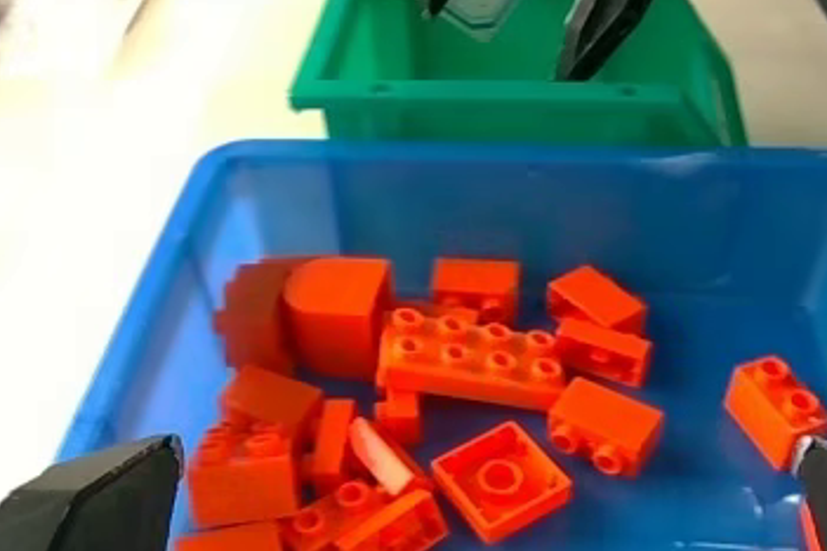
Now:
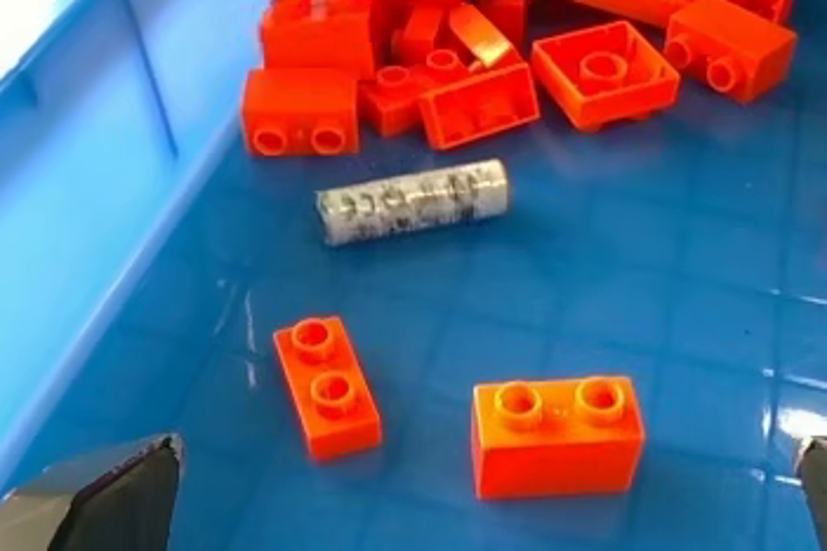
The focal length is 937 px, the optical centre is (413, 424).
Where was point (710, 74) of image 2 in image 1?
[595, 460]
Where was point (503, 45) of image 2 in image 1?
[404, 469]
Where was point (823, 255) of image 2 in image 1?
out of view
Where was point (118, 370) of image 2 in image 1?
out of view
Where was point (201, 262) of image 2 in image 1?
out of view
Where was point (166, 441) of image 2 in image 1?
on the gripper
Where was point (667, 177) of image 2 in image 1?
out of view
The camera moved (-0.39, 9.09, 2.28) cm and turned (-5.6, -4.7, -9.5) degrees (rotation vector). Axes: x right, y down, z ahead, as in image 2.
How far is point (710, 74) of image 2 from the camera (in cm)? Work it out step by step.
In image 1: (595, 460)
Lens distortion: small
With the camera's turn undone = (595, 460) rotated by (5.6, 4.7, 9.5) degrees = (675, 405)
Parallax in y = 405 - 74 = 331 px
Pixels from centre = 405 - 424 = -19 px
Depth = (focal length × move down - pixels from centre × move ahead) / parallax = (937 × 9.09 - (-19) × 2.28) / 331 = (8517.33 - (-43.32)) / 331 = 8560.65 / 331 = 25.9 cm
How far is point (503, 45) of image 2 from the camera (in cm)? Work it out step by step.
In image 1: (404, 469)
Lens distortion: small
With the camera's turn undone = (404, 469) rotated by (5.6, 4.7, 9.5) degrees = (481, 382)
Parallax in y = 382 - 45 = 337 px
Pixels from centre = 382 - 424 = -42 px
Depth = (focal length × move down - pixels from centre × move ahead) / parallax = (937 × 9.09 - (-42) × 2.28) / 337 = (8517.33 - (-95.76)) / 337 = 8613.09 / 337 = 25.6 cm
